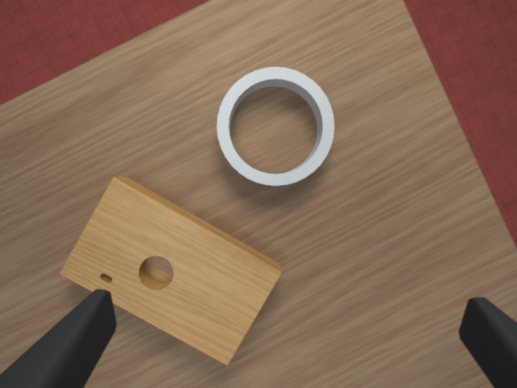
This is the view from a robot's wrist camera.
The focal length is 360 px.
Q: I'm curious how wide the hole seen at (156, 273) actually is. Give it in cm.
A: Approximately 2.8 cm.
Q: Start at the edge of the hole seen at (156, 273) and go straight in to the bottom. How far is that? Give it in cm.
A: Approximately 1.7 cm.
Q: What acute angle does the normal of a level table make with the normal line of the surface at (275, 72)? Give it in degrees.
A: Approximately 0 degrees.
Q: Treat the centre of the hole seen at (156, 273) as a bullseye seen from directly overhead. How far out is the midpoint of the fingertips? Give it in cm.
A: Approximately 9.4 cm.
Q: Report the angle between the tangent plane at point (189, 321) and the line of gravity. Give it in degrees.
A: Approximately 90 degrees.
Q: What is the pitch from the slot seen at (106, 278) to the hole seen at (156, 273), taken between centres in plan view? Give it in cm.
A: Approximately 4.0 cm.
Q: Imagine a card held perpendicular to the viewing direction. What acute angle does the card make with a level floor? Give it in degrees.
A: Approximately 3 degrees.
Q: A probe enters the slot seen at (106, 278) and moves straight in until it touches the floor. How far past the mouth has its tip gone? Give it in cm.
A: Approximately 0.8 cm.
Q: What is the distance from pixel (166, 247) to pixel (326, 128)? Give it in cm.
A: Approximately 16.0 cm.
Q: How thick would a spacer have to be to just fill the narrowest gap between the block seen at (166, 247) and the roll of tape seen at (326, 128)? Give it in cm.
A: Approximately 5.2 cm.
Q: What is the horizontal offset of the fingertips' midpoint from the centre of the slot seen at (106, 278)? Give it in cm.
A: Approximately 13.2 cm.
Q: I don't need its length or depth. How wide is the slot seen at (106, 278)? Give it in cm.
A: Approximately 0.5 cm.
